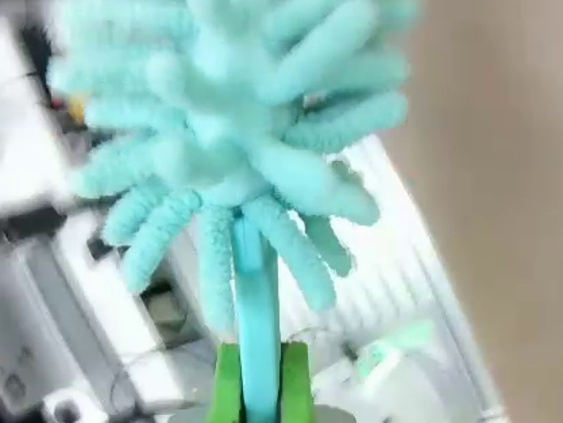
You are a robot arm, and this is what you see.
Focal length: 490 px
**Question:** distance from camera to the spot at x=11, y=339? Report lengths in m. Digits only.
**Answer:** 0.849

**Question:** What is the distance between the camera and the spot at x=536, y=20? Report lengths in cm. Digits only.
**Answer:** 35.3

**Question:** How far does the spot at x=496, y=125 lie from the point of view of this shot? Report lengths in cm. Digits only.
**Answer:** 39.5

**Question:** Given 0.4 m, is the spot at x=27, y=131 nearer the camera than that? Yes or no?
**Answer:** no

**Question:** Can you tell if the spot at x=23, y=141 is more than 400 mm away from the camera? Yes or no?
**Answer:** yes

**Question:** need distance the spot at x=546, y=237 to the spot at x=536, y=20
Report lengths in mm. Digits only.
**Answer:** 188

